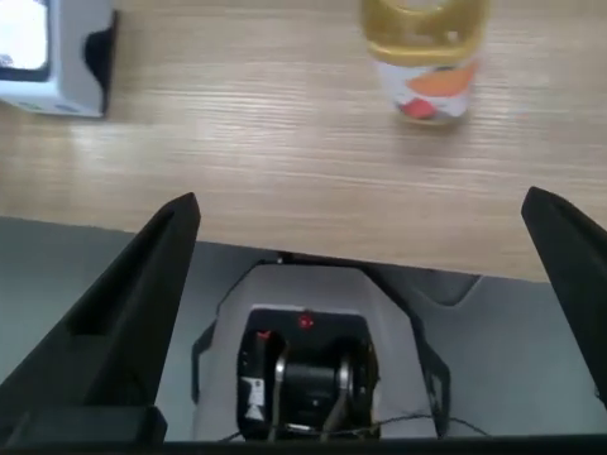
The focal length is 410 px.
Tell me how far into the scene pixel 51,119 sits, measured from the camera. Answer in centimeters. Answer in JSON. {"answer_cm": 46.0}
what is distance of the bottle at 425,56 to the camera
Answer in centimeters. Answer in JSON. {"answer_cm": 19.5}
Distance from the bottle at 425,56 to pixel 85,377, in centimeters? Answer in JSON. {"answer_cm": 18.9}
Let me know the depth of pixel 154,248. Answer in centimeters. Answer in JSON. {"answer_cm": 10.0}
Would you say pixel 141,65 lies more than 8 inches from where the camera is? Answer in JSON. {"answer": true}
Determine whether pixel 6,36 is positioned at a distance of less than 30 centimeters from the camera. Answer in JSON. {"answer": false}
